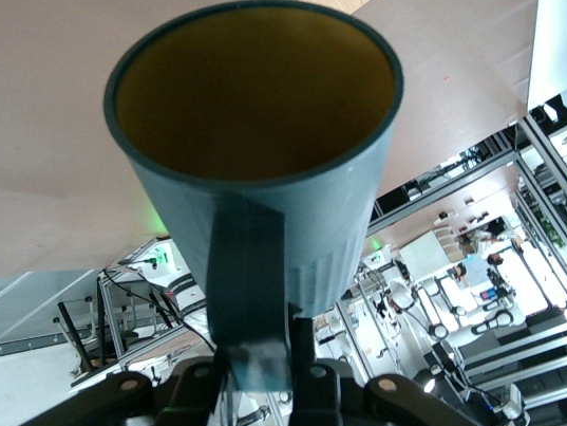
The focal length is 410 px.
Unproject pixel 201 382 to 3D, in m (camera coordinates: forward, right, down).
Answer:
(0.114, -0.023, 0.047)

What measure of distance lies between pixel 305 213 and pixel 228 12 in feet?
0.252

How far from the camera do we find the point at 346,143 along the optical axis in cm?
15.4

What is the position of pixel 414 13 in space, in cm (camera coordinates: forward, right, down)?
(63.4, 20.9, -31.8)

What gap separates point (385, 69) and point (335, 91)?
0.105 ft

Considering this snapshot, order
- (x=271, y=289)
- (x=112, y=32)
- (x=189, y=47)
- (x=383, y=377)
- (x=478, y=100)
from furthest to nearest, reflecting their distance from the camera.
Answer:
(x=478, y=100) > (x=112, y=32) > (x=189, y=47) > (x=383, y=377) > (x=271, y=289)

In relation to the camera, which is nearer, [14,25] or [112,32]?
[14,25]

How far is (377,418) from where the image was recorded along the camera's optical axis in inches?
4.18

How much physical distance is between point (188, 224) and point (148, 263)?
1073 millimetres

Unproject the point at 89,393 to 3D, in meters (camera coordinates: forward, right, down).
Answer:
(0.108, -0.050, 0.047)

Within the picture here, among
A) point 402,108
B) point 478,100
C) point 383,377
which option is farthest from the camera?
point 478,100

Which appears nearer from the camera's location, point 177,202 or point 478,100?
point 177,202

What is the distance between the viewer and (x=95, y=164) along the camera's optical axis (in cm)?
67.7

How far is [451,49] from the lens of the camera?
2.544ft

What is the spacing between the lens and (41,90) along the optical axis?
49.7cm

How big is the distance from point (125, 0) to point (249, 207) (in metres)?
0.436

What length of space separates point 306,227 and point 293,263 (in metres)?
0.017

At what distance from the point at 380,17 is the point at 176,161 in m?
0.567

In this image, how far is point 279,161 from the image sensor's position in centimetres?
18.5

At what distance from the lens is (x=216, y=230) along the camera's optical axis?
96 millimetres

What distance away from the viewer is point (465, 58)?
832 millimetres

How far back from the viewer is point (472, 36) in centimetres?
75.9

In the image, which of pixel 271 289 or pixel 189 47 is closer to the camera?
pixel 271 289
